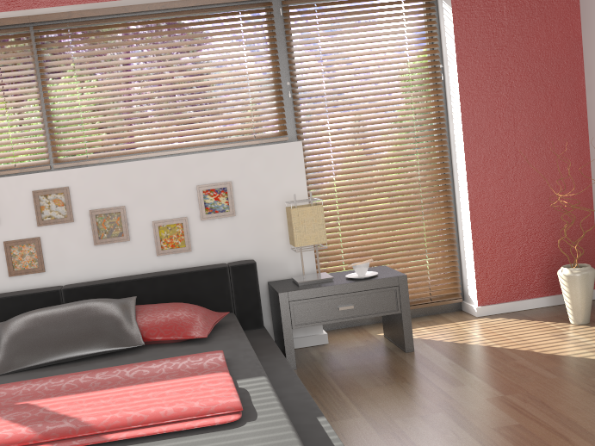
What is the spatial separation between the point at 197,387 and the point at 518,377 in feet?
5.34

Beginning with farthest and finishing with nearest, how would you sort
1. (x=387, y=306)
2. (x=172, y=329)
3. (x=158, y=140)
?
(x=158, y=140) → (x=387, y=306) → (x=172, y=329)

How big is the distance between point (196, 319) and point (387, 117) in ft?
6.35

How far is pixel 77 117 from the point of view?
443 cm

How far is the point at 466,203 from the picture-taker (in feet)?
15.6

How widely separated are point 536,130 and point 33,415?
11.3 feet

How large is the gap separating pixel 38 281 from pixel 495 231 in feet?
8.99

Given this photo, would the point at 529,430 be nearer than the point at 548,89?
Yes

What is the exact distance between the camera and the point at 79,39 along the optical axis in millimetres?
4471

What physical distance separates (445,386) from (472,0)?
7.76ft

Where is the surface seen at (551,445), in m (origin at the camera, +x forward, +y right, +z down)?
(2.78, 0.91, 0.80)

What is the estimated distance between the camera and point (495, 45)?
184 inches

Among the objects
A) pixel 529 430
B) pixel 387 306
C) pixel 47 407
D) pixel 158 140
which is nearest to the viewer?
pixel 47 407

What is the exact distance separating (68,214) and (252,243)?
105 cm

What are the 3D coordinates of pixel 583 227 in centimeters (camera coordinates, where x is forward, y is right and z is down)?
(488, 177, 3)

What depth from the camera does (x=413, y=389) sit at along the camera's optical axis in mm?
3536

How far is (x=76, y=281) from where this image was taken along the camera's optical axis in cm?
424

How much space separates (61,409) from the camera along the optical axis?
260 centimetres

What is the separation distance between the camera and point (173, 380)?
2.82 metres

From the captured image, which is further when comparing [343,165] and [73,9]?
[343,165]

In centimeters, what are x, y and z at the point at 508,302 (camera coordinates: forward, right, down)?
(481, 130, 49)

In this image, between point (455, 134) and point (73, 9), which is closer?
point (73, 9)

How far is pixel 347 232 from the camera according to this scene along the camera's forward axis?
4.80 meters
